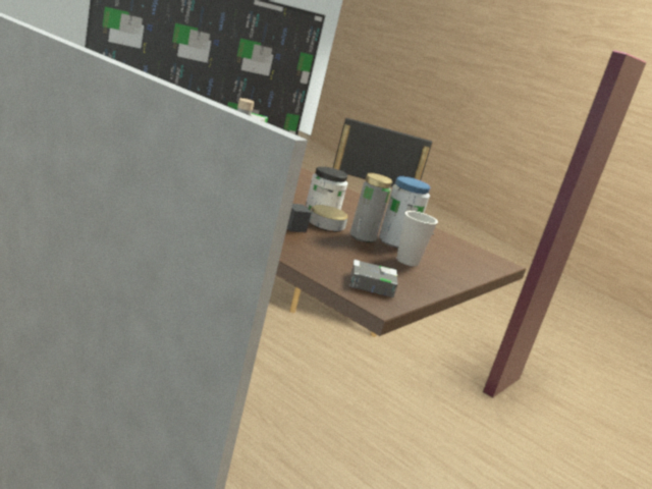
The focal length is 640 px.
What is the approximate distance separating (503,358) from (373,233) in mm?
1406

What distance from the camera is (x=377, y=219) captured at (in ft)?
4.529

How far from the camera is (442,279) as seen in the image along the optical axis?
51.13 inches

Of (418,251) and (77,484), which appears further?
(418,251)

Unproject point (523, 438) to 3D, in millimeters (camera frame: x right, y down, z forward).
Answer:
(735, 724, 2396)

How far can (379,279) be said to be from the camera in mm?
1137

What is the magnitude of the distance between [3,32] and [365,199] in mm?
732

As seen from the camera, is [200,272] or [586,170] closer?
[200,272]

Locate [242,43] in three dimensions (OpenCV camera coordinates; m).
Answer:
(-0.216, -0.523, 1.671)

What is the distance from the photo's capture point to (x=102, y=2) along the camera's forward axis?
1530 millimetres

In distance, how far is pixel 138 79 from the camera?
0.838 meters

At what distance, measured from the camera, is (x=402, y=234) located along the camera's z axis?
52.09 inches

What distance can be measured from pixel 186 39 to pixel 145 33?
102mm

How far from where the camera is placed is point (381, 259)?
132.3cm

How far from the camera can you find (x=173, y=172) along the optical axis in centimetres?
81.4

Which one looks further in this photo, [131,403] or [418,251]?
[418,251]

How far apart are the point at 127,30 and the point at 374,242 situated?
2.638 feet
